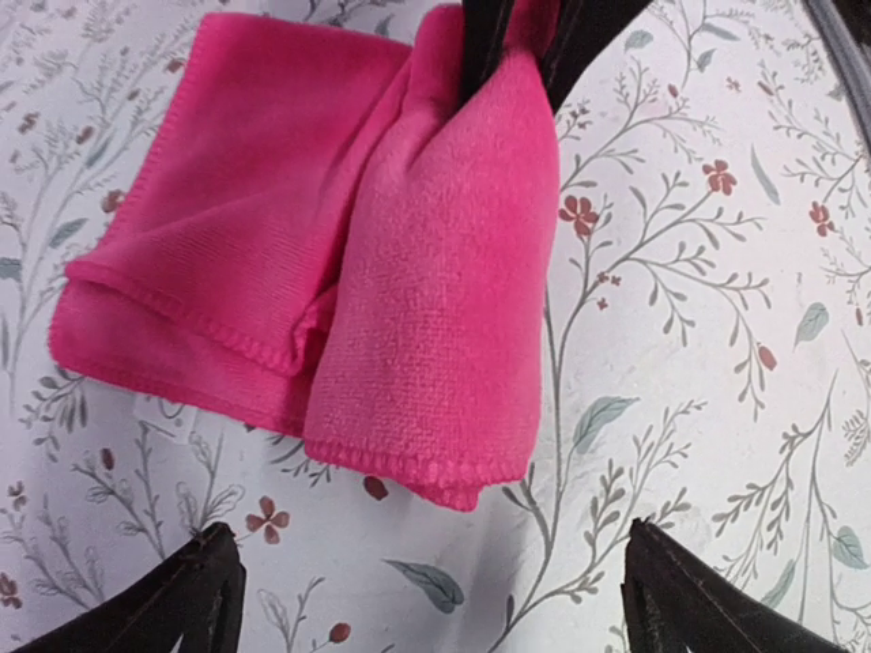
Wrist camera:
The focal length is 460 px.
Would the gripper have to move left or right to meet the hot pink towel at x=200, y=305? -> left
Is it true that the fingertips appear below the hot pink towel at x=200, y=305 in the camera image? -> yes
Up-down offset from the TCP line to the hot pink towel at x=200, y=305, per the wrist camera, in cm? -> up by 3.7 cm
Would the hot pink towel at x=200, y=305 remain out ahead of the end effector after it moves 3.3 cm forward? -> yes
